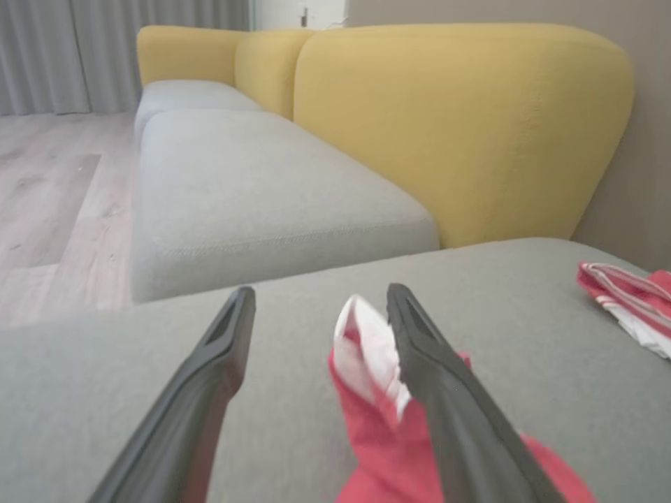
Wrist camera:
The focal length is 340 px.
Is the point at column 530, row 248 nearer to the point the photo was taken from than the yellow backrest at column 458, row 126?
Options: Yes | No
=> Yes
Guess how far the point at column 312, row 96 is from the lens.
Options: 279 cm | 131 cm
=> 131 cm
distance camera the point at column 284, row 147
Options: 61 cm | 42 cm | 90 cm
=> 90 cm
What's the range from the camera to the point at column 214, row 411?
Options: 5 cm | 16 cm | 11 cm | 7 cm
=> 7 cm
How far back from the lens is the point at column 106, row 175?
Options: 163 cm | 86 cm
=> 163 cm
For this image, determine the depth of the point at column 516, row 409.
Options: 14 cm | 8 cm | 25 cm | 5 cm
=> 25 cm
